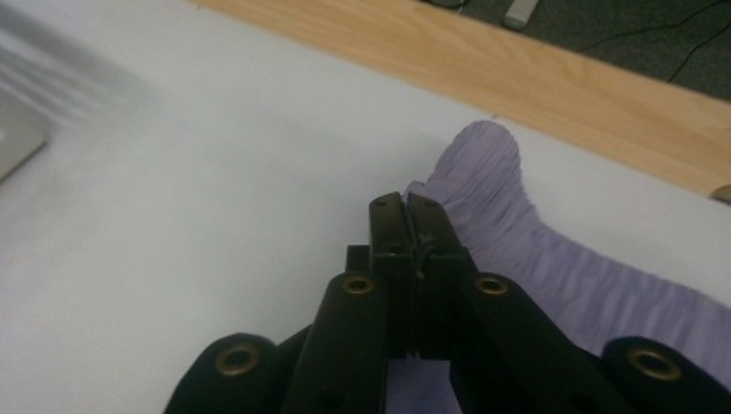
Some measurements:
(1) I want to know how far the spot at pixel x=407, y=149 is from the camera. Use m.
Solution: ~0.196 meters
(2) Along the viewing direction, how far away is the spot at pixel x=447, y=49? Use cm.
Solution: ~25.8 centimeters
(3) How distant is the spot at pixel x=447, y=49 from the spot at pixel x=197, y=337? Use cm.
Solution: ~23.0 centimeters
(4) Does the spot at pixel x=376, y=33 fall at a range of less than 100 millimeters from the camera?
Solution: no
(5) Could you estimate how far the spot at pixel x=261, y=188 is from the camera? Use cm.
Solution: ~18.3 centimeters
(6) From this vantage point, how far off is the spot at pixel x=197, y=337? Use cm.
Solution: ~15.3 centimeters
